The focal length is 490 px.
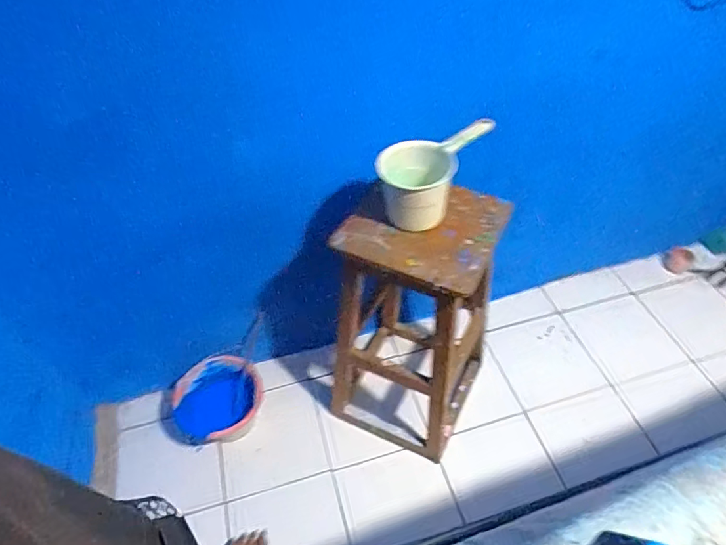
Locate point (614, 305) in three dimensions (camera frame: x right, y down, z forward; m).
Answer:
(0.861, 0.114, 1.664)

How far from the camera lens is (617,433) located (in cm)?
136.3

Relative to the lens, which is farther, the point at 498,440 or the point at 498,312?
the point at 498,312

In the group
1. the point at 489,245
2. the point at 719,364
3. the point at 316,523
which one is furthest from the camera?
the point at 719,364

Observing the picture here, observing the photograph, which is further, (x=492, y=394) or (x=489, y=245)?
(x=492, y=394)

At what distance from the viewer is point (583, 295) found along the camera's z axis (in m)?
1.682

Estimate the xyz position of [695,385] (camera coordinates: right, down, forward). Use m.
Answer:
(0.997, 0.338, 1.455)

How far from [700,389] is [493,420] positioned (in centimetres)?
62.8

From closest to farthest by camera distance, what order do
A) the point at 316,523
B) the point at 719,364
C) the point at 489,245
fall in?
the point at 489,245 → the point at 316,523 → the point at 719,364

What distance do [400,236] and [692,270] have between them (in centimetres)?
134.0

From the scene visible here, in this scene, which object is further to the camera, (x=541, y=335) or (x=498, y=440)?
(x=541, y=335)

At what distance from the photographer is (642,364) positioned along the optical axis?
153.5cm

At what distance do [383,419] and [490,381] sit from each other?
14.35 inches

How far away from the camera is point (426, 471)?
1.337m

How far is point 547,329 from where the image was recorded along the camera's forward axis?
1613mm

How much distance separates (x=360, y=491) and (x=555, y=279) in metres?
1.007

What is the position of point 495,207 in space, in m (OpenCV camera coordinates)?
(0.265, -0.130, 0.974)

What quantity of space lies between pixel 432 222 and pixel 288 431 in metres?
0.813

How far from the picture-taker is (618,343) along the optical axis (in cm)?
158.3

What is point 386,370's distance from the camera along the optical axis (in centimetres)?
117.0

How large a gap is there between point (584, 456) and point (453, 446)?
0.362m

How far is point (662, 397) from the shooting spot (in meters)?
1.445

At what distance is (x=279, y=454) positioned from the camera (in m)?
1.386
